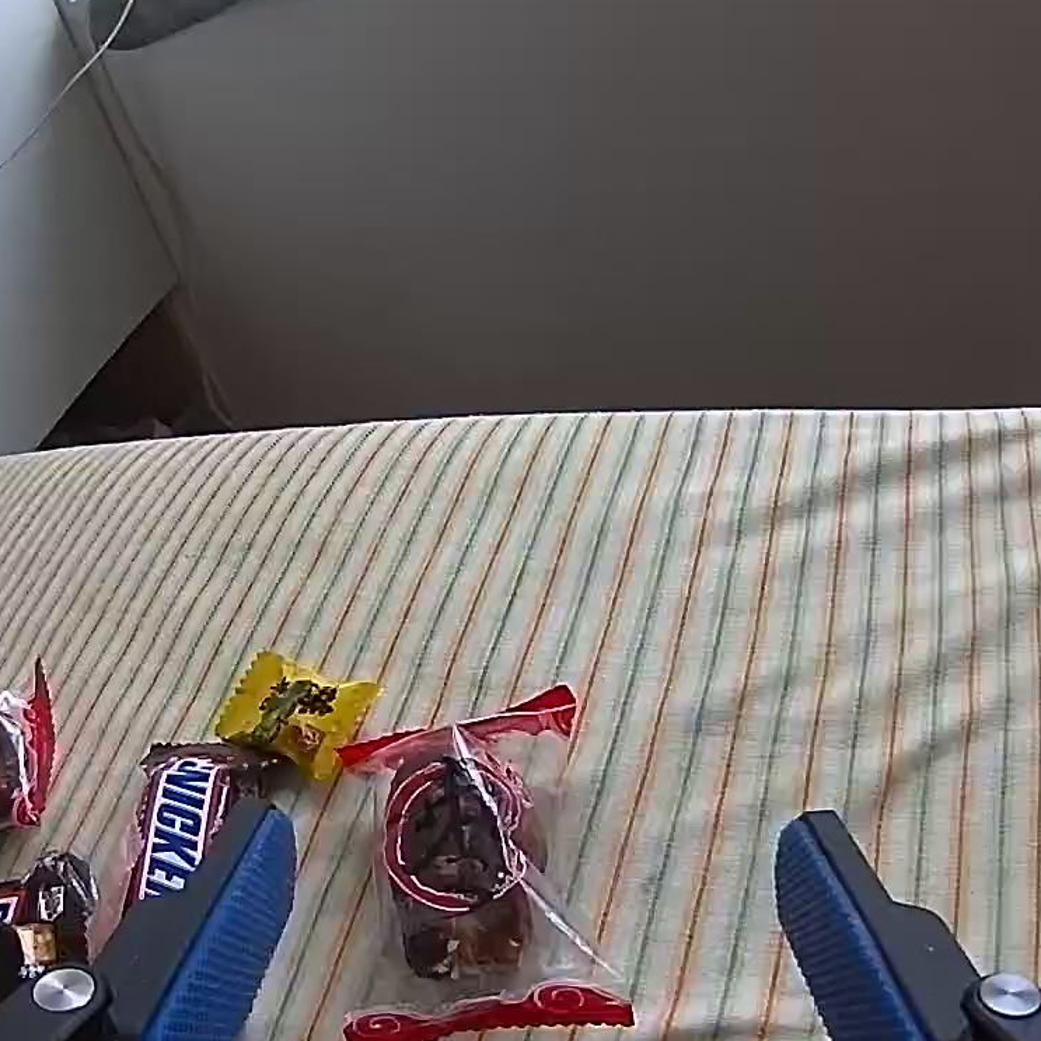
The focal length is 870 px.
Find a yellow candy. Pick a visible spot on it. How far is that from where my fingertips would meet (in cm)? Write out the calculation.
Where the fingertips would meet: pixel (536, 837), depth ≈ 12.9 cm
Yellow candy: pixel (300, 711), depth ≈ 21.3 cm
Ahead = object depth − fingertip depth = 21.3 − 12.9 = 8.4 cm
Right of the fingertips ≈ -5.9 cm
Down from the fingertips ≈ -0.8 cm
Total distance = √(ahead² + right² + down²) = √(8.4² + (-5.9)² + (-0.8)²) = 10.3 cm
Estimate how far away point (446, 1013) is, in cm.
15.2
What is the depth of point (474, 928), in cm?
15.4
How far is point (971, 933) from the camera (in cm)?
14.9
